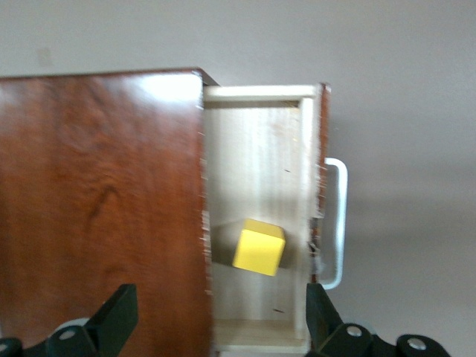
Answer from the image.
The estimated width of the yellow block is 2.0 in.
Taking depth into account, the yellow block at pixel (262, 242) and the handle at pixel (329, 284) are 4.4 in apart.
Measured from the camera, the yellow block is 13.2 in away.
